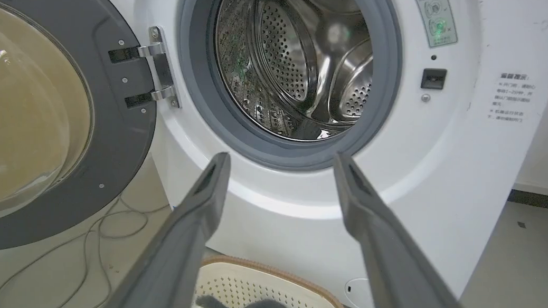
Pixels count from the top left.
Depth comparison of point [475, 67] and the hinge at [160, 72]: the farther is the hinge at [160, 72].
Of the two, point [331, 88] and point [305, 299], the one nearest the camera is point [305, 299].
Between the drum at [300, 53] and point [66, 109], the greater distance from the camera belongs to the drum at [300, 53].
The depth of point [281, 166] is 43.7 cm.
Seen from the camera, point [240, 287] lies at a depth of 50.4 cm.
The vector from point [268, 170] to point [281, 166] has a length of 2.8 cm.
